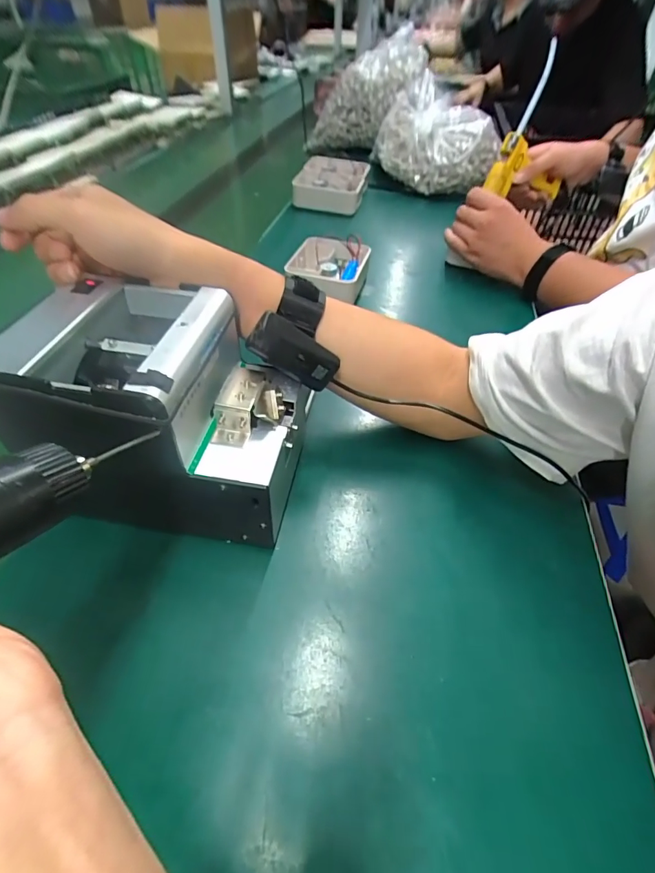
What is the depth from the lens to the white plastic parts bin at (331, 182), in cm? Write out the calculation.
Opposite edges: (292, 180), (364, 192)
Actual size across the line of sight ≈ 14.8 cm
Size in the image = √((364 − 292)² + (192 − 180)²) = 73 px
Focal length ≈ 430 px
Distance from the camera = focal length × actual size / size in the image = 430 × 14.8 / 73 = 87.2 cm
